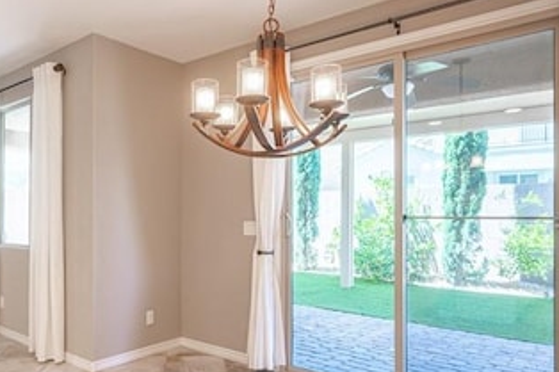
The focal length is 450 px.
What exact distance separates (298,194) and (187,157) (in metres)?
1.17

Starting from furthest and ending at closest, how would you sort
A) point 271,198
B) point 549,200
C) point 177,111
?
point 177,111 > point 271,198 > point 549,200

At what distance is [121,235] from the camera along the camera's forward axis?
3.64 m

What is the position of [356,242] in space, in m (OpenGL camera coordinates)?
(0.54, -0.44, -3.50)

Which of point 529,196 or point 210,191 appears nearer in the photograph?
point 529,196

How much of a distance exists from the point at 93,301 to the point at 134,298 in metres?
0.41

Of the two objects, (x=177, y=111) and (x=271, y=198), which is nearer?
(x=271, y=198)

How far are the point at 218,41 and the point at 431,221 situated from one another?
2232mm

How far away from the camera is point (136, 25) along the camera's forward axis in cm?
344

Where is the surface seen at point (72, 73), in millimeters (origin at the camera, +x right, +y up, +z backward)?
(-1814, 965, -3665)

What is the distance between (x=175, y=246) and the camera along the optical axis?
13.6 ft

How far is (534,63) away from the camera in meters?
2.96

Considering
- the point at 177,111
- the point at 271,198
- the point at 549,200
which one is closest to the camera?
the point at 549,200

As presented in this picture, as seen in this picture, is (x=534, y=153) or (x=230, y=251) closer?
(x=534, y=153)

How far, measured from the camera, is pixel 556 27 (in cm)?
285

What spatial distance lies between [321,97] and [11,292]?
3974 millimetres

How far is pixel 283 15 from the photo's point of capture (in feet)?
11.3

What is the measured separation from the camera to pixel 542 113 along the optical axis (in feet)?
9.53

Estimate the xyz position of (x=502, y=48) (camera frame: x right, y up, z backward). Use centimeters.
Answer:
(130, 81, -304)

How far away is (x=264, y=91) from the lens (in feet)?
5.91

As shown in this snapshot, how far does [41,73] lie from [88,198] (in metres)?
1.24

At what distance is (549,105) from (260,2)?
74.0 inches

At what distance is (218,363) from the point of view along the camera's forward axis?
3698 millimetres
